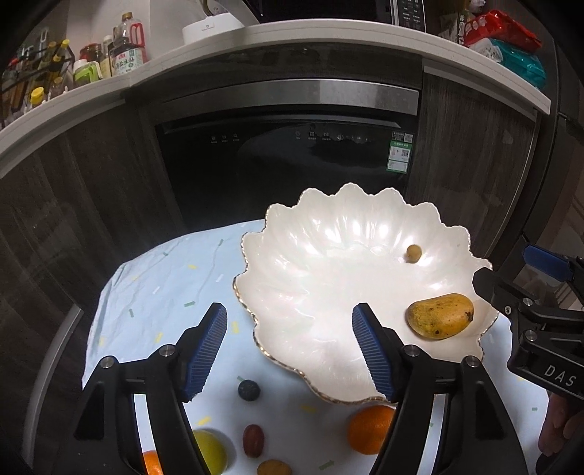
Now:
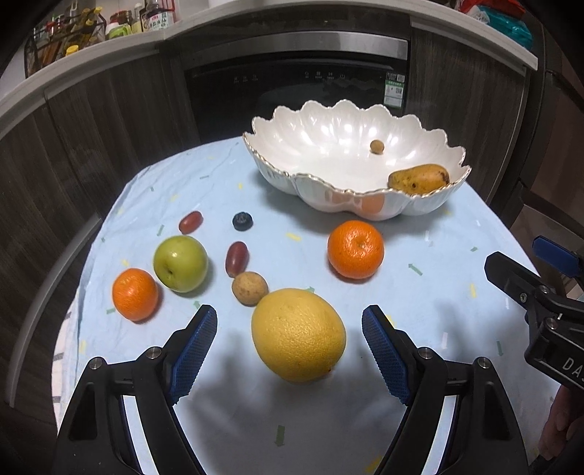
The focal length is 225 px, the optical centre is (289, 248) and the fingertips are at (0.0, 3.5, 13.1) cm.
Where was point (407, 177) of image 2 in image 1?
[431, 322]
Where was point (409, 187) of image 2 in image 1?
[432, 333]
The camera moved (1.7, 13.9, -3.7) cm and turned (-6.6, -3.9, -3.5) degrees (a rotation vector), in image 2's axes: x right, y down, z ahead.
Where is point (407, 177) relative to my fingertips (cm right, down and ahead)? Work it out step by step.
In image 1: (431, 322)
Lens distortion: too large to triangulate
Depth ~ 21.4 cm
Right of the camera ~ 13.0 cm
Down from the camera ~ -7.9 cm
From the fingertips = (right, down, depth) - fingertips = (13.0, -7.9, 21.4) - (0.0, 3.5, 13.1) = (13.0, -11.4, 8.3) cm
Would closing now pinch that exact spot? no
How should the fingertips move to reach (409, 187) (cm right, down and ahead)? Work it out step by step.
In image 1: (432, 333)
Lens distortion: too large to triangulate
Depth ~ 21.5 cm
Right of the camera ~ 13.2 cm
Down from the camera ~ -6.7 cm
From the fingertips = (right, down, depth) - fingertips = (13.2, -6.7, 21.5) - (0.0, 3.5, 13.1) = (13.2, -10.2, 8.4) cm
Would closing now pinch that exact spot? no
